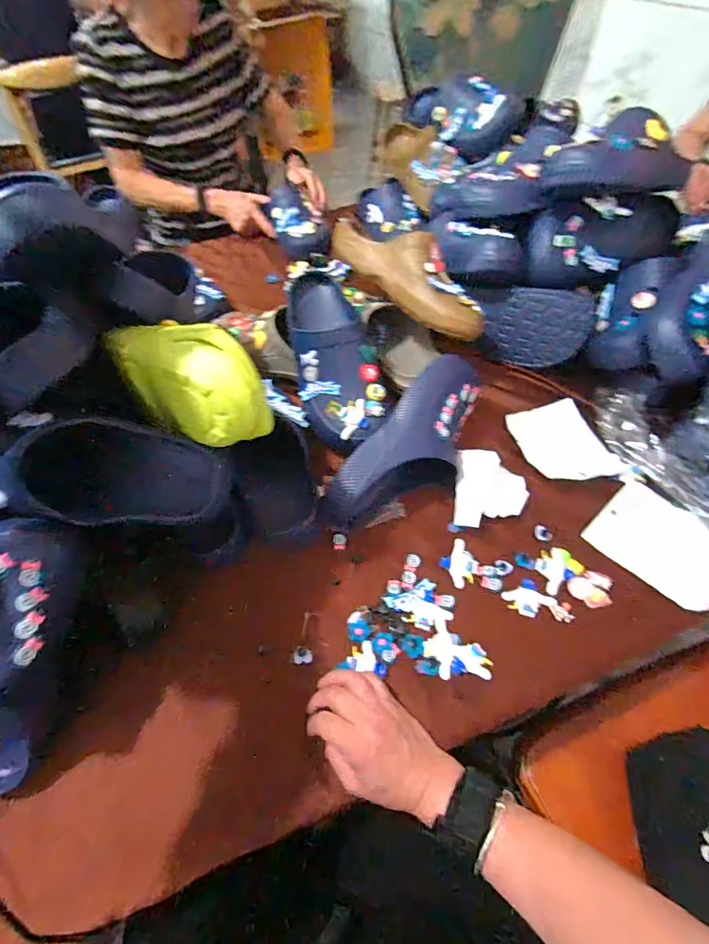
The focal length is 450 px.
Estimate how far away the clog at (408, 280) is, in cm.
69.1
